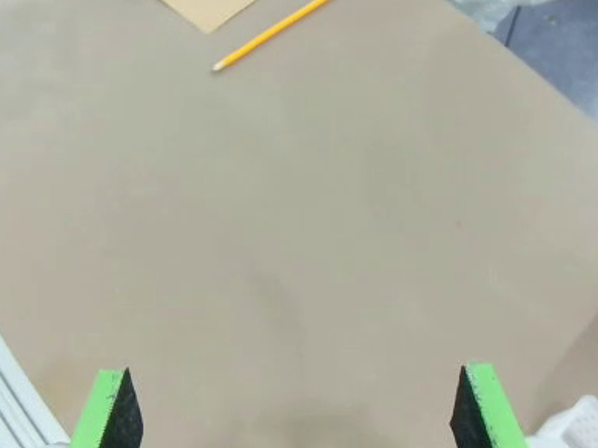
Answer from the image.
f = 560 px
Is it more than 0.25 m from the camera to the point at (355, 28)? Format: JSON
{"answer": true}
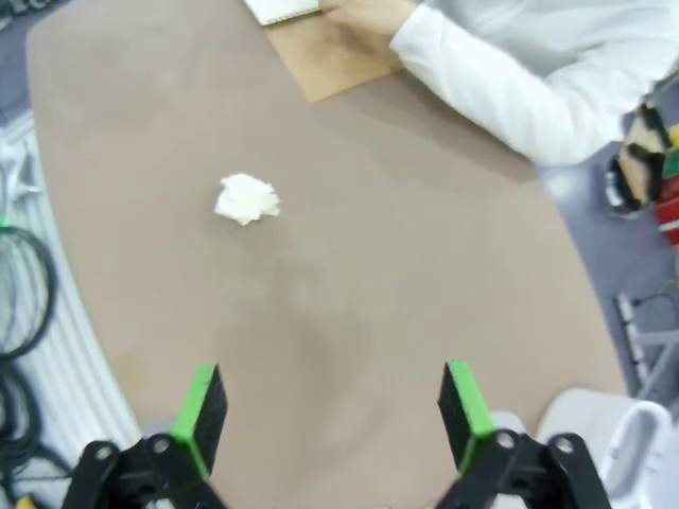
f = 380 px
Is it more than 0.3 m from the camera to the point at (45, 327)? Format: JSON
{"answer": true}
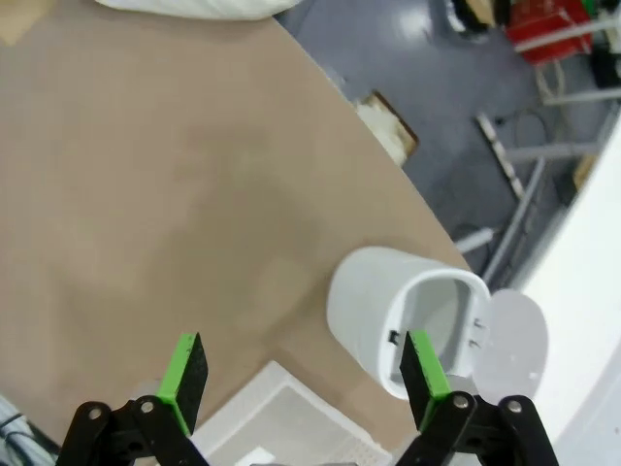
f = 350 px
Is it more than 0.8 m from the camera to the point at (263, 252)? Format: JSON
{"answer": false}
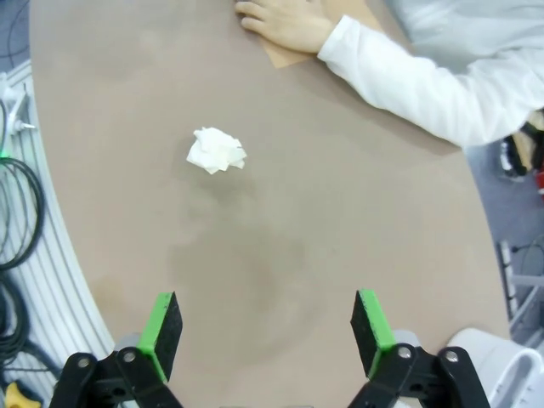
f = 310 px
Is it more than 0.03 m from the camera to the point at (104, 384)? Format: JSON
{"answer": true}
